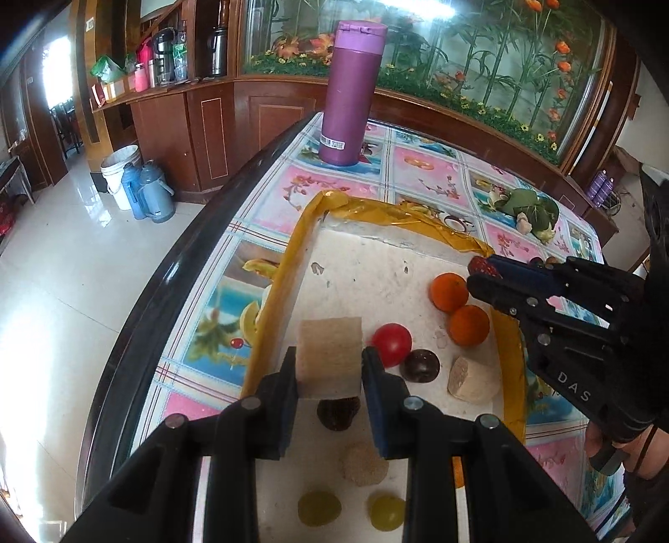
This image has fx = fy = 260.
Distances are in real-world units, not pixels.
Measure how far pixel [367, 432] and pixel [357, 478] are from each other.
36 mm
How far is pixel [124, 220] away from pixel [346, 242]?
The distance is about 1706 mm.
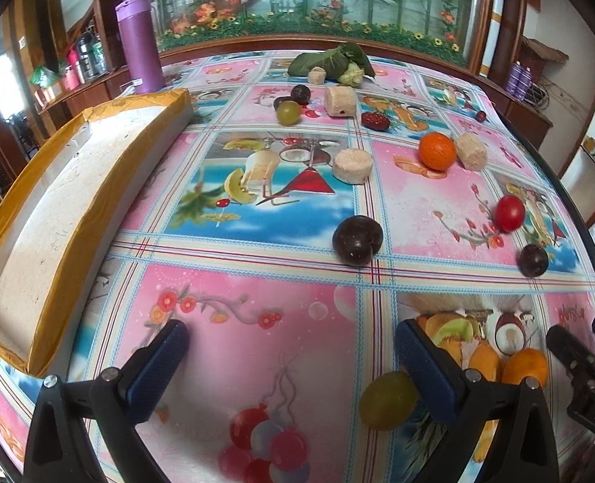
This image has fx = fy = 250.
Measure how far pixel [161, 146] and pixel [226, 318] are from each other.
166 mm
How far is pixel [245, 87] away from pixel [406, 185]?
The distance is about 273 mm.
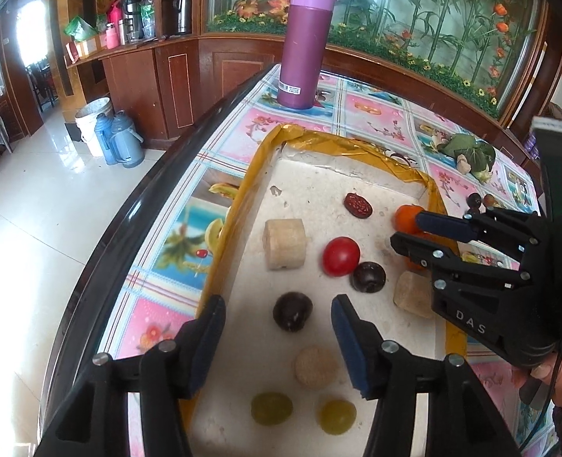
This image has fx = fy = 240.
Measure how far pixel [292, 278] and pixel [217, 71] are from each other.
1306 mm
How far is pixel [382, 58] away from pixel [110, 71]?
The distance is about 1488 mm.
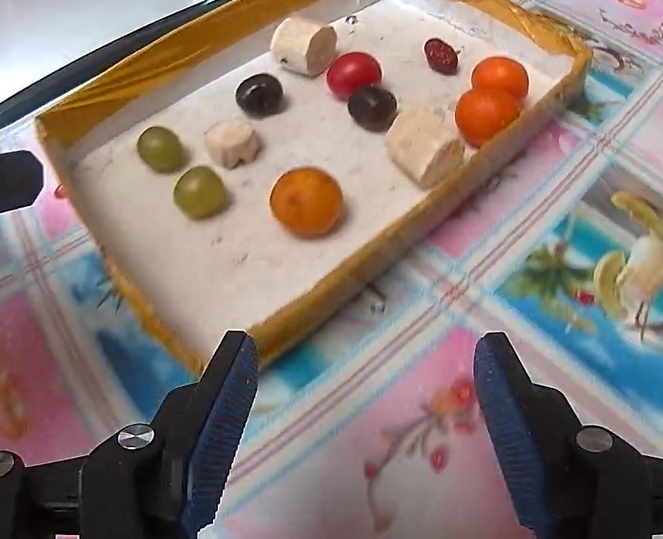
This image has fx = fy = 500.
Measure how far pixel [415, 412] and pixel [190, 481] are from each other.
123 mm
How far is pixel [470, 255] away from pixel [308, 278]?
The distance is about 75 mm.
